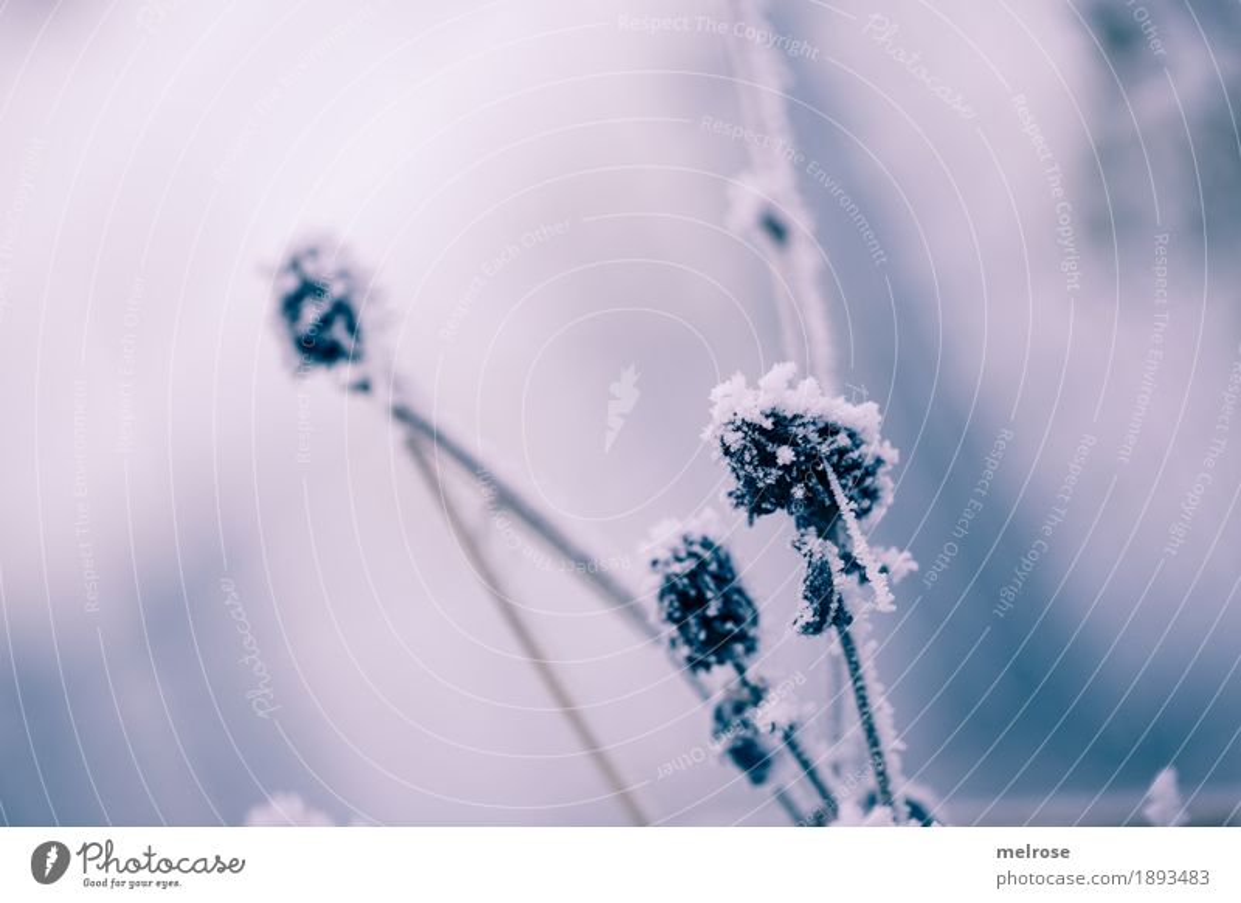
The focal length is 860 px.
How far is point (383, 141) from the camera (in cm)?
10.3
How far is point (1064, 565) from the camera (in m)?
0.102
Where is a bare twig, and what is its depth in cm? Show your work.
Position in the image: (526, 638)
Opposite edges: (408, 439), (641, 824)
Size in the image = √((641 − 408)² + (824 − 439)²) = 450 px
Physical size ≈ 5.2 cm
Depth = focal length × physical size / size in the image = 860 × 5.2 / 450 = 9.9 cm
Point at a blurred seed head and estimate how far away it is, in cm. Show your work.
Position in the image: (703, 599)
Opposite edges: (670, 525), (731, 664)
Size in the image = √((731 − 670)² + (664 − 525)²) = 152 px
Physical size ≈ 1.7 cm
Depth = focal length × physical size / size in the image = 860 × 1.7 / 152 = 9.6 cm
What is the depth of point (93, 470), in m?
0.101
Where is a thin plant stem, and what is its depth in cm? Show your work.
Position in the image: (543, 532)
Opposite edges: (362, 384), (799, 816)
Size in the image = √((799 − 362)² + (816 − 384)²) = 614 px
Physical size ≈ 7.2 cm
Depth = focal length × physical size / size in the image = 860 × 7.2 / 614 = 10.1 cm
